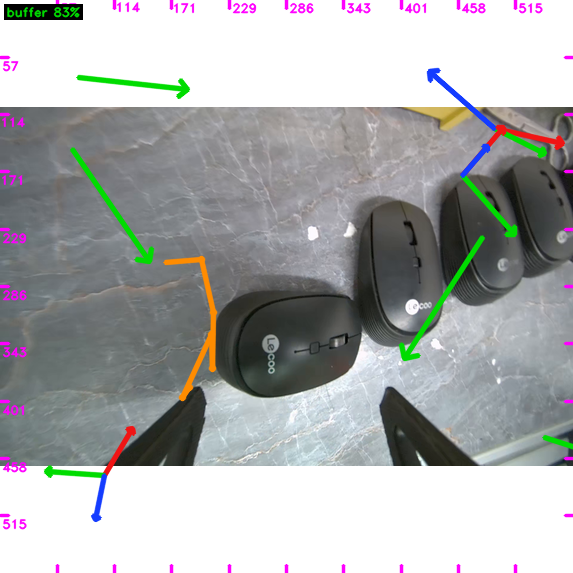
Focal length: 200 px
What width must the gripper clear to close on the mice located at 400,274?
Roughly 0.058 m.
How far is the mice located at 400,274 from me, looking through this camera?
It's about 0.129 m away.
